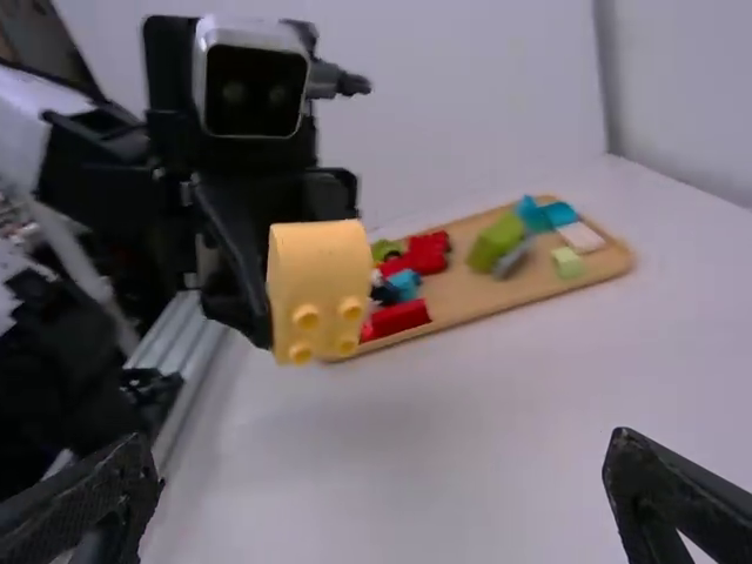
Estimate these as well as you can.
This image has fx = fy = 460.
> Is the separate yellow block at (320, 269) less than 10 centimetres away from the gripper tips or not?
Yes.
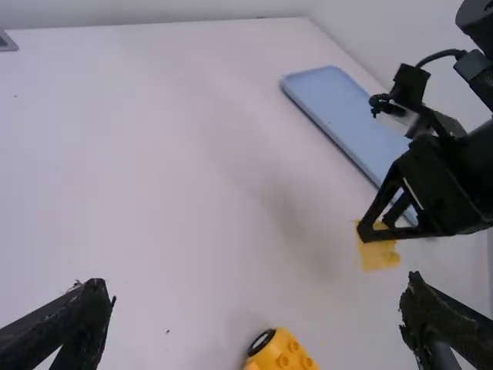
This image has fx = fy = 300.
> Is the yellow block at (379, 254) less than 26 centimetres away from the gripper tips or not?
Yes.
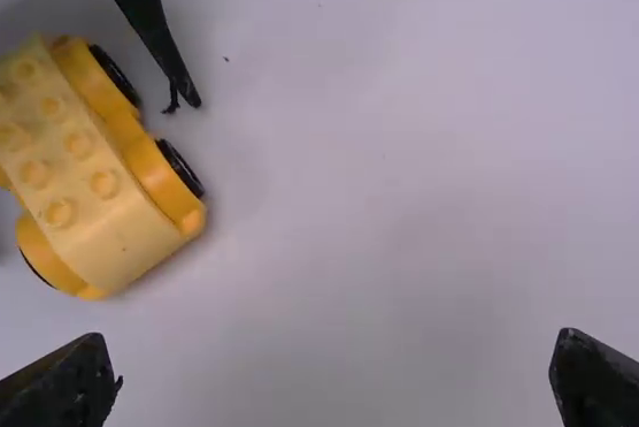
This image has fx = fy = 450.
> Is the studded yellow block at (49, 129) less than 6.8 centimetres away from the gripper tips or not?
No.
